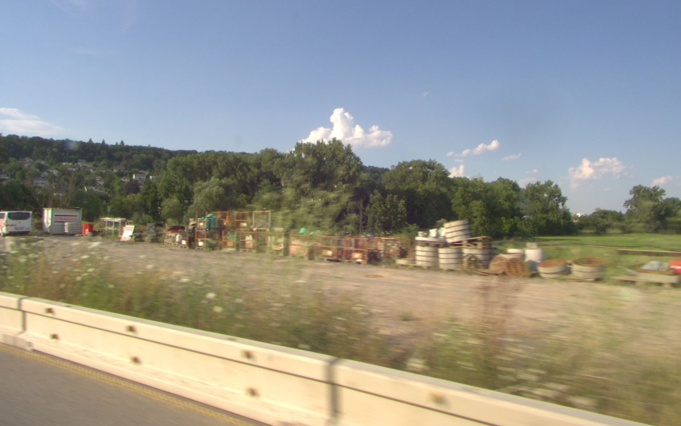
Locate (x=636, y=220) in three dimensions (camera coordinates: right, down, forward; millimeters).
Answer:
(2283, 56, 3293)

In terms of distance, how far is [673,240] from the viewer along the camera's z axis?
9.16 feet

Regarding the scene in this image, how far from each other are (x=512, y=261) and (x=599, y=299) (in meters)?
4.07

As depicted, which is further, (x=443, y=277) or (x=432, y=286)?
(x=443, y=277)

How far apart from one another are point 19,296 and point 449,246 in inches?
532

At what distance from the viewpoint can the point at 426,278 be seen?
11.6 metres

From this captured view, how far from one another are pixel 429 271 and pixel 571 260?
488 cm

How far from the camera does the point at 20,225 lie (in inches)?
1304

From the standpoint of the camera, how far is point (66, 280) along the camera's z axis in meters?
5.62

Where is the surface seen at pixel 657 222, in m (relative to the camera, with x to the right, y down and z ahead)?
(2.36, 0.07, 3.19)

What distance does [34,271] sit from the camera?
632cm

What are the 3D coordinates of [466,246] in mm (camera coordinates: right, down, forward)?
(4115, 1058, 13907)

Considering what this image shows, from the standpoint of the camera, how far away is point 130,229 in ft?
97.0

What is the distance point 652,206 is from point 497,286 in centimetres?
739

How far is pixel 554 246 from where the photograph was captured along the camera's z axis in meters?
15.1

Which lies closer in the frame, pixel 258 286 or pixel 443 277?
pixel 258 286

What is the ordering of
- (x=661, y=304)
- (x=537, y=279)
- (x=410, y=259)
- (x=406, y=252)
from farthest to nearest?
(x=406, y=252) > (x=410, y=259) > (x=537, y=279) > (x=661, y=304)

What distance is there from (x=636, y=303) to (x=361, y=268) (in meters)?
7.37

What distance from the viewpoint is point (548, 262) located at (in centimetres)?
1423

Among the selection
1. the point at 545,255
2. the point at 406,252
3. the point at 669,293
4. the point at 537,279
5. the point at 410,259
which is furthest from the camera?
the point at 406,252

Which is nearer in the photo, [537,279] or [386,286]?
[386,286]

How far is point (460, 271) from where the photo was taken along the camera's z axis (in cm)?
1328

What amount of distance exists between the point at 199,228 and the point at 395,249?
11181 mm
